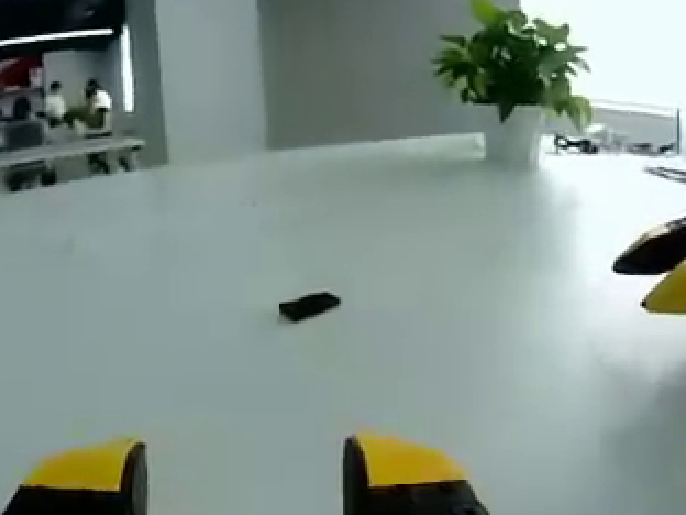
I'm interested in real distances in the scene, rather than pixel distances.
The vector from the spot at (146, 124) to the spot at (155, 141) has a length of 17 cm.
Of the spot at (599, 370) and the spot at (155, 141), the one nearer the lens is the spot at (599, 370).
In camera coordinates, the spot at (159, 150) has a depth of 265 cm.
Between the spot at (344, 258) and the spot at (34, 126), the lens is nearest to the spot at (344, 258).
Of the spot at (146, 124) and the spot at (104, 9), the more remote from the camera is the spot at (104, 9).
